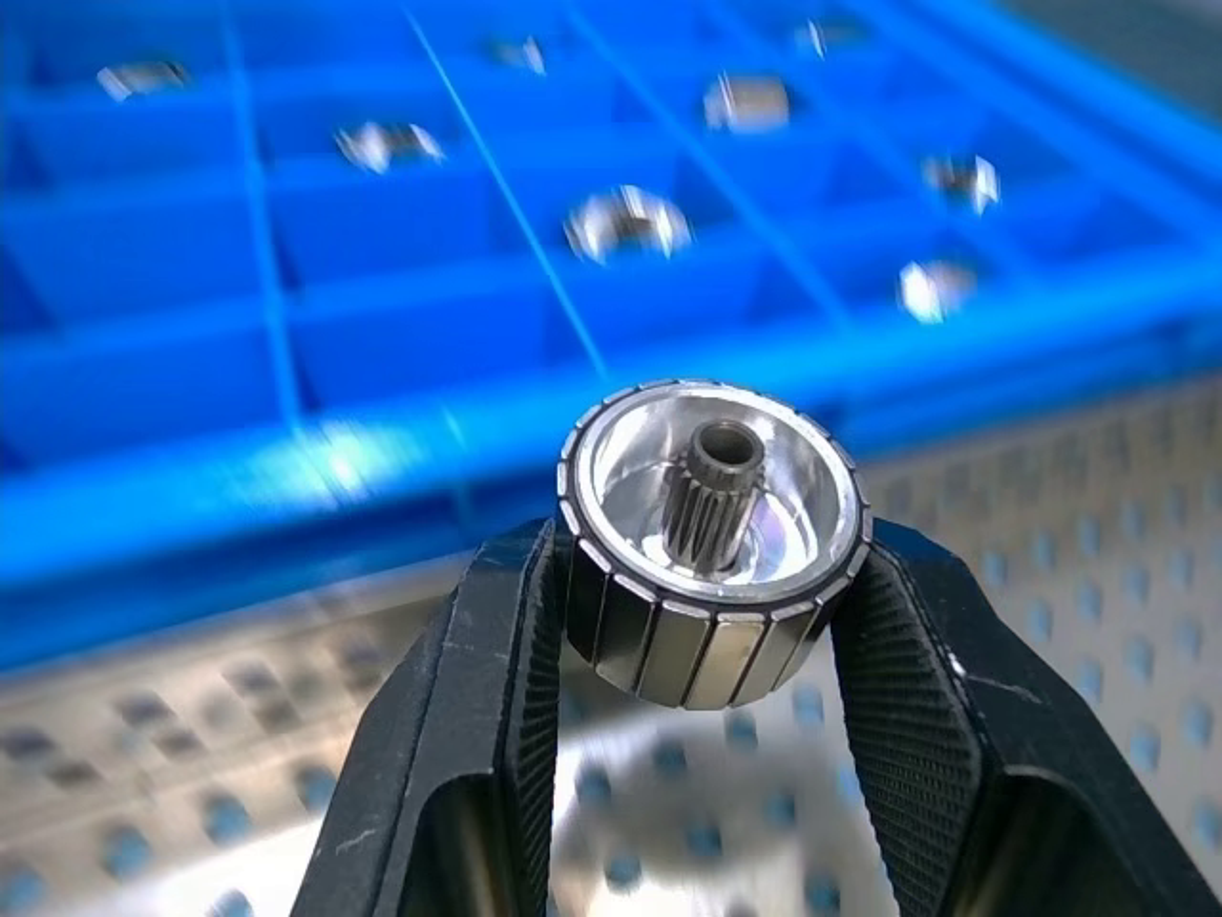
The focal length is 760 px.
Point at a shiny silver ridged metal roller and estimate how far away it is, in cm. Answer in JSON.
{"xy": [715, 514], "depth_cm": 8.2}
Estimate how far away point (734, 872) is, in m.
0.126
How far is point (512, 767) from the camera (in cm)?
6.0
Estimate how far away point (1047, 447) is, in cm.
18.4
